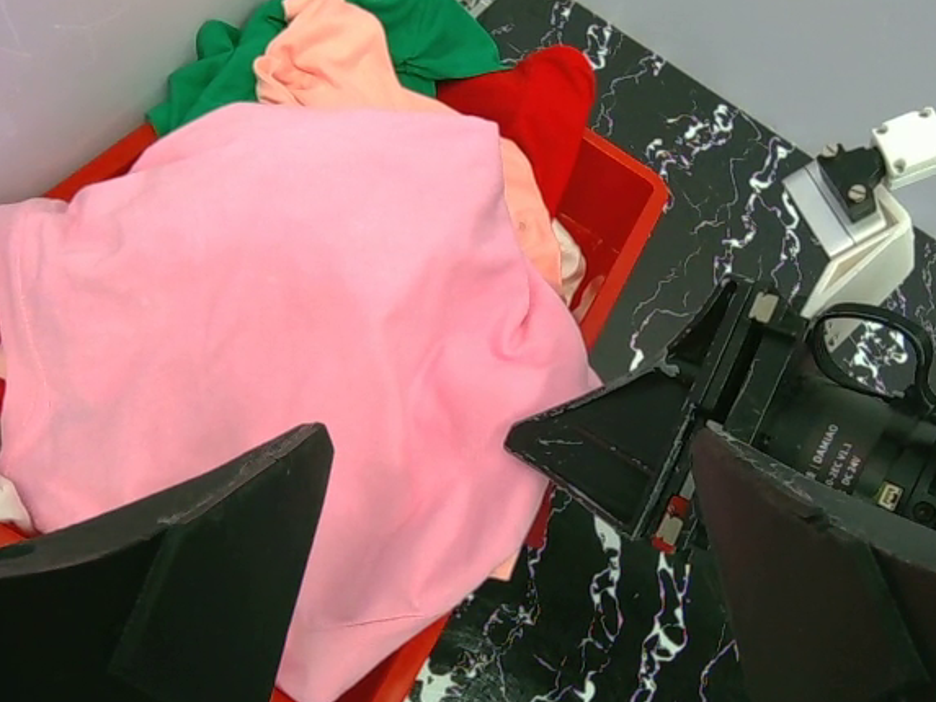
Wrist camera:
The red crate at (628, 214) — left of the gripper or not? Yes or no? no
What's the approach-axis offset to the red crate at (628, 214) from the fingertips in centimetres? ~34.3 centimetres
